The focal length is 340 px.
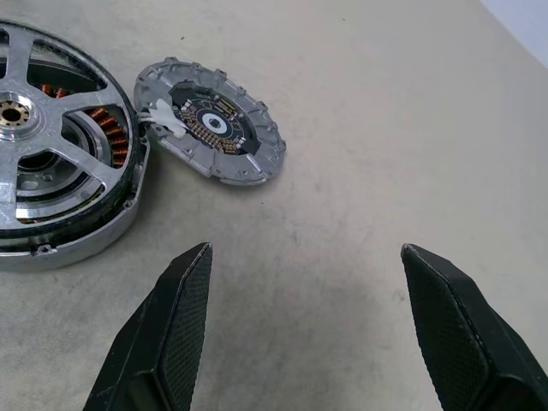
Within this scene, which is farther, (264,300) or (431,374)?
(264,300)

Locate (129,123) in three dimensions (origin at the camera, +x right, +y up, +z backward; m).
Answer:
(-0.054, 0.031, -0.129)

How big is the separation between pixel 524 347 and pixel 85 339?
11.9cm

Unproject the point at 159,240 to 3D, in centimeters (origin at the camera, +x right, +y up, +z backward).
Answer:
(-4.5, -1.4, -13.7)

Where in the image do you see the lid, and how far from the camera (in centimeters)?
(212, 119), 16.9 centimeters

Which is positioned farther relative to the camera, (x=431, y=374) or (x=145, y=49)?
(x=145, y=49)

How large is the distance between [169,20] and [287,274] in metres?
0.163

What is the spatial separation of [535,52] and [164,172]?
0.621m

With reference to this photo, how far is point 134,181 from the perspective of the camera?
12.5cm

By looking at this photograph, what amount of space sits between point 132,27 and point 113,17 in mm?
11

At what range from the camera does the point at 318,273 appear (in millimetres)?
163

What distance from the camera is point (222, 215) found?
15.6 centimetres

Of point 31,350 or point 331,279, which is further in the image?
point 331,279

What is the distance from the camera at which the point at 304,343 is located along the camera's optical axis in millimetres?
143

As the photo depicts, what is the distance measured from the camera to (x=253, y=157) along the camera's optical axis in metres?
0.167

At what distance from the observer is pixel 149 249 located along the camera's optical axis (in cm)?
13.3

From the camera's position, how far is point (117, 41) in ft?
0.569

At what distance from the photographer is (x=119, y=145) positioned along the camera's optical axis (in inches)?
4.97
